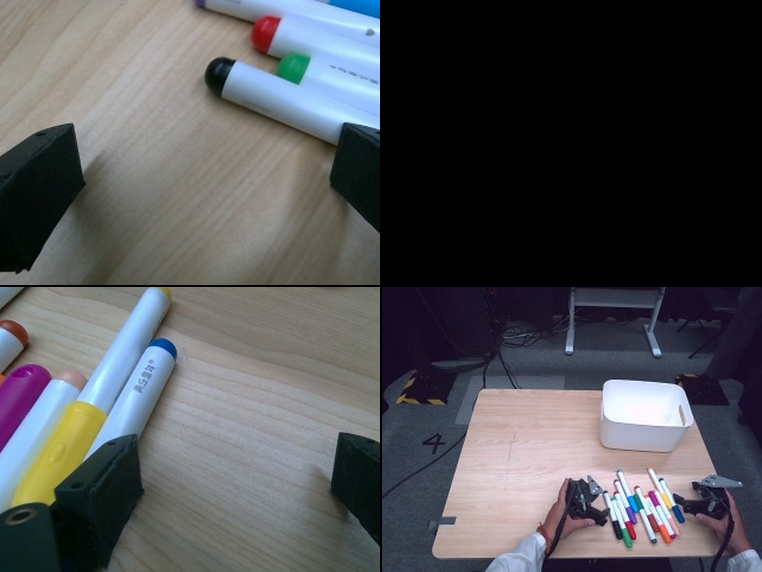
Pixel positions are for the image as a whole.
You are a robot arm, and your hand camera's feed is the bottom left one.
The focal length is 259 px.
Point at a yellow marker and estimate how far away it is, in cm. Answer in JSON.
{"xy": [82, 429], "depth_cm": 9.4}
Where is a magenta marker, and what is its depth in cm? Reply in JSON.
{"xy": [4, 408], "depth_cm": 10.3}
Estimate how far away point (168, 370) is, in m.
0.123
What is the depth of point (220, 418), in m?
0.118
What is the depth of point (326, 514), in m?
0.097
